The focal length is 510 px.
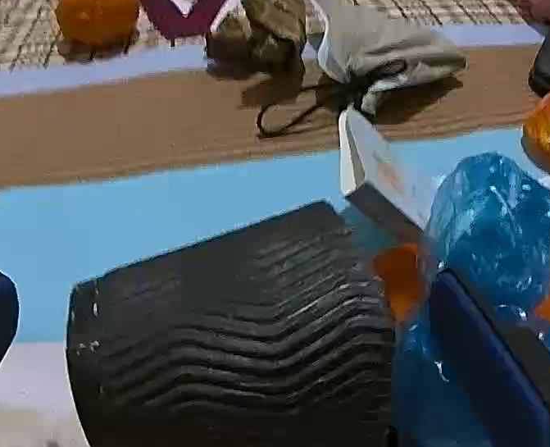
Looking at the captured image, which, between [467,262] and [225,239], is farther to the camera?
[225,239]

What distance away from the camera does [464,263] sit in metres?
0.111

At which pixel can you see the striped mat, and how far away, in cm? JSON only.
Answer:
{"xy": [24, 154], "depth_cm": 22.3}

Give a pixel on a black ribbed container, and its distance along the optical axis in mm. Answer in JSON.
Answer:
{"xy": [233, 349], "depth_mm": 109}

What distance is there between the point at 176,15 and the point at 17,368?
0.238 meters

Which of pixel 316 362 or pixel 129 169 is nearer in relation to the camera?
pixel 316 362

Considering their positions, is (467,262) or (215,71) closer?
(467,262)

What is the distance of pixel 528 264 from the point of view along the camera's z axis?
10.8 centimetres

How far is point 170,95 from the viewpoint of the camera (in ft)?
0.829

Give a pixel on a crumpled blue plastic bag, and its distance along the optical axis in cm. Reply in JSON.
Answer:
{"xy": [488, 237], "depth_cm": 10.9}

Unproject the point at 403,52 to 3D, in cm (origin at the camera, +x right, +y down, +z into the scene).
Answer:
(6.7, -8.5, 24.2)

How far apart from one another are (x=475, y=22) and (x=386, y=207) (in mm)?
223

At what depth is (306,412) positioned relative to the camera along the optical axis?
110 millimetres

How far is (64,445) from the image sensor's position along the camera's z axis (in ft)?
0.475

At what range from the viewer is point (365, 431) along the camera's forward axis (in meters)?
0.114

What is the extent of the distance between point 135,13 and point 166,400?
24.2 centimetres

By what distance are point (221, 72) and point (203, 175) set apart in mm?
76

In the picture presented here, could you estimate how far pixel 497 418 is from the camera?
0.265 ft

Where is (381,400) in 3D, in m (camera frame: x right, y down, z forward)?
(0.025, 0.041, 0.111)

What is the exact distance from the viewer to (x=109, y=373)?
10.8 centimetres
